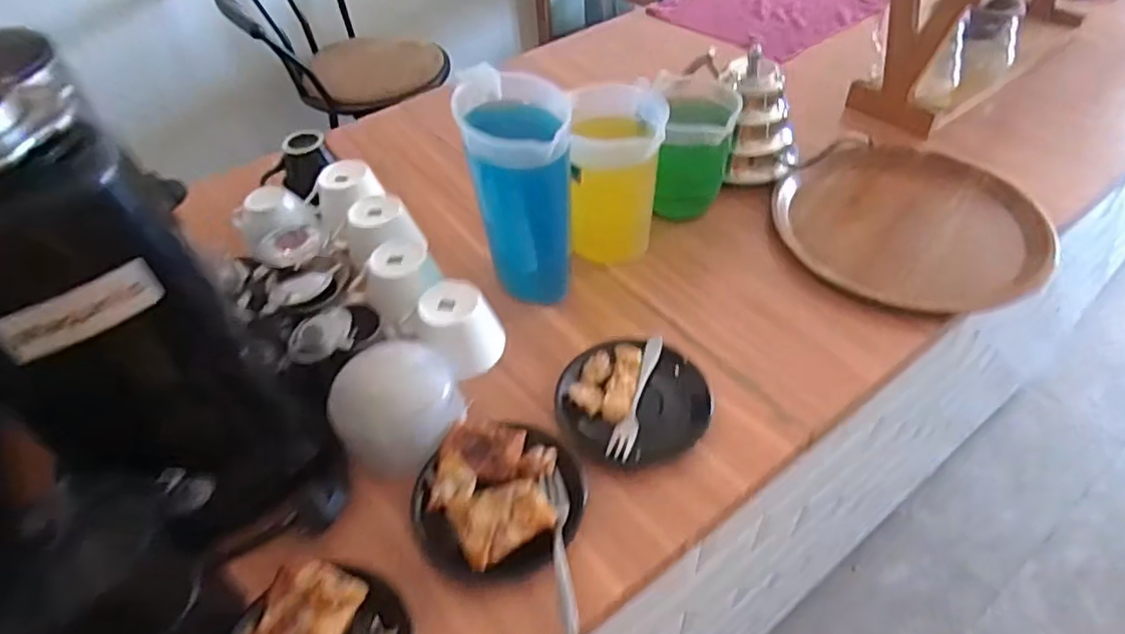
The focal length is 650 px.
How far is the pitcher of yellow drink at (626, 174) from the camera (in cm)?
71.7
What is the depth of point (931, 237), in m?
0.74
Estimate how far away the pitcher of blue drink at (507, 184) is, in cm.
67.5
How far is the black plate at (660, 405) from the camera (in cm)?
60.1
